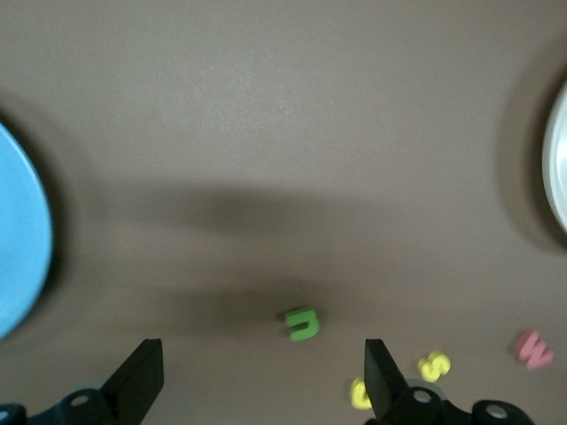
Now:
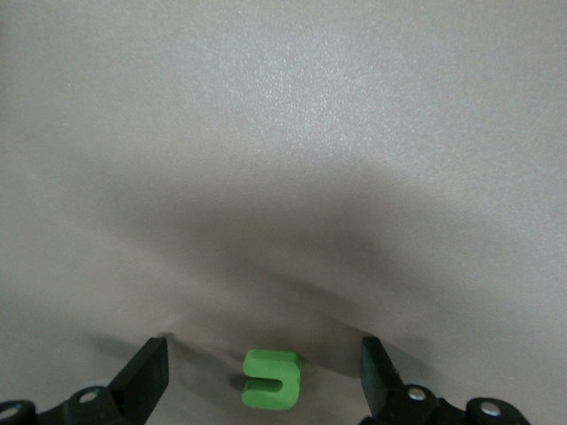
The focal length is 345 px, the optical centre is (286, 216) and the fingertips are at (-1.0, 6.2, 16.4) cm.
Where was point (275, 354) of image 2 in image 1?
[301, 310]
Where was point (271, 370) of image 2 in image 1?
[301, 318]
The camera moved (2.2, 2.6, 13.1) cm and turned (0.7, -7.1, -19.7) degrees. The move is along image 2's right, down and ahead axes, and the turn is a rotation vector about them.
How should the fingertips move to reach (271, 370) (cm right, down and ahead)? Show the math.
Same point in image 1: (301, 318)
Lens distortion: small
With the camera's turn undone = (301, 318) rotated by (-0.7, 7.1, 19.7) degrees = (307, 330)
Parallax in y = 330 - 370 = -40 px
Pixels from centre = 330 - 216 = 114 px
Depth = (focal length · move down - pixels from centre · move ahead) / parallax = (345 · 2.6 - 114 · 13.1) / (-40) = (897 - 1493.4) / (-40) = -596.4 / (-40) = 14.9 cm
Right of the camera = (x - centre x) · depth / focal length = (271 - 286) · 14.9 / 345 = -0.6 cm
Down from the camera = (y - centre y) · depth / focal length = (370 - 216) · 14.9 / 345 = 6.7 cm
Offset = (right, down, depth) - fingertips = (-0.6, 6.7, 14.9) - (-1.0, 6.2, 16.4) = (0.4, 0.5, -1.5) cm
Is that point where the fingertips would close? yes
